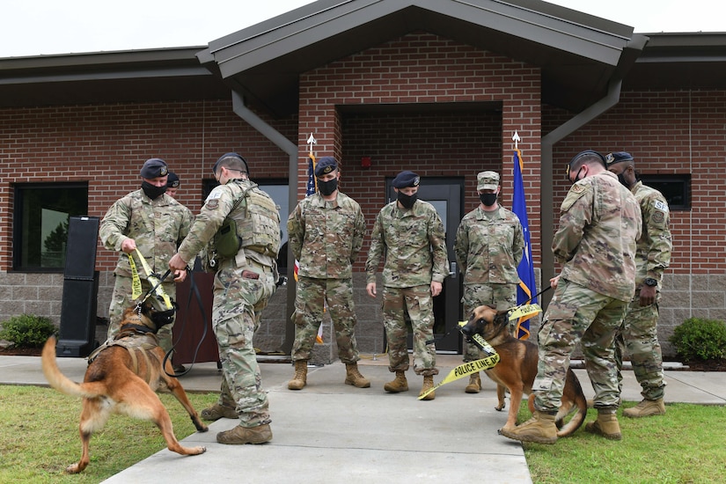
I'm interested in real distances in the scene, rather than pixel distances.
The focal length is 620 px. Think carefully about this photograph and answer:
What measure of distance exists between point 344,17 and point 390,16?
52 centimetres

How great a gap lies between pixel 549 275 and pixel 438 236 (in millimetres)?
2113

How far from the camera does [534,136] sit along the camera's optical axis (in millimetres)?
7332

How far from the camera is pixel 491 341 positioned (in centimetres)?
454

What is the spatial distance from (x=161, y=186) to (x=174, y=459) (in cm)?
298

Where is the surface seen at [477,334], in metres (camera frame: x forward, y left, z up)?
(4.52, -0.84, -0.68)

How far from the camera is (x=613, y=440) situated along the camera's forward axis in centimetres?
430

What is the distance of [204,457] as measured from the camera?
377 centimetres

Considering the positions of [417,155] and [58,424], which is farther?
[417,155]

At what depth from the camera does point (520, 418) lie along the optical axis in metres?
4.83

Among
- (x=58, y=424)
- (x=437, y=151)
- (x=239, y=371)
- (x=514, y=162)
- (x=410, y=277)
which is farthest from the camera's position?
(x=437, y=151)

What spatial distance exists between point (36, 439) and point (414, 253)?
11.2ft

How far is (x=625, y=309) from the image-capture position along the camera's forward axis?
423 centimetres

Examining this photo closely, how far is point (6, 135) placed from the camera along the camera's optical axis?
31.5ft

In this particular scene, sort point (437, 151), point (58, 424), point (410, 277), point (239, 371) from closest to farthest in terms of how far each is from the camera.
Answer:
1. point (239, 371)
2. point (58, 424)
3. point (410, 277)
4. point (437, 151)

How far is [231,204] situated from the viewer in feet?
13.7

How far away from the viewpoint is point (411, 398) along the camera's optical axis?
18.3 feet

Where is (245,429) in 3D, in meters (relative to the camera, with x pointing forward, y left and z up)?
(4.03, 0.77, -1.22)

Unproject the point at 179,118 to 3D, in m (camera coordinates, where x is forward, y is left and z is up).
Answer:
(9.09, 2.71, 1.82)

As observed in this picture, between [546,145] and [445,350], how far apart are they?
3041mm

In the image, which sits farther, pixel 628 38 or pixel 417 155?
pixel 417 155

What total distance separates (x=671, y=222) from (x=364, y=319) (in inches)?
169

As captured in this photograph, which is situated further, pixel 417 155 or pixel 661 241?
pixel 417 155
